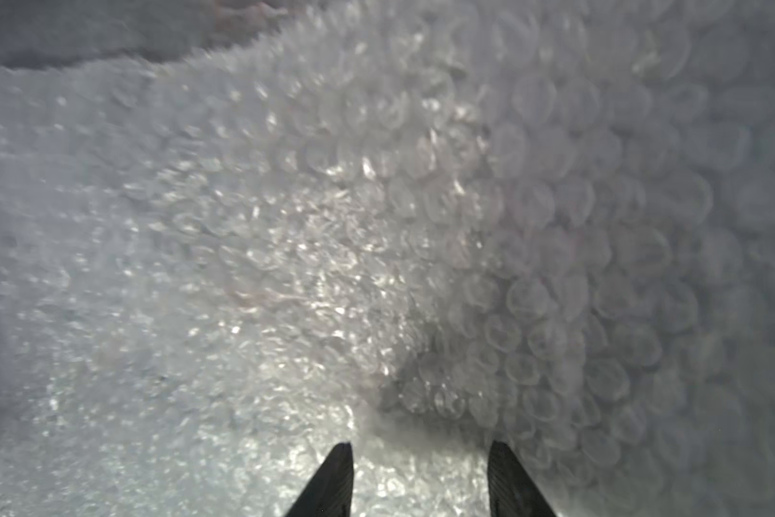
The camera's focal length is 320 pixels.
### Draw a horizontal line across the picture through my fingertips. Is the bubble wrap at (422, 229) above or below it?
above

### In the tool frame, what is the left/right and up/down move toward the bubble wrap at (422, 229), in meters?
right 0.001 m, then up 0.058 m

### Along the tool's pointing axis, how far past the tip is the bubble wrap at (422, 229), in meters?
0.028 m

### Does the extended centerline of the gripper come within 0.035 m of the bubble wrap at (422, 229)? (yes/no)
no

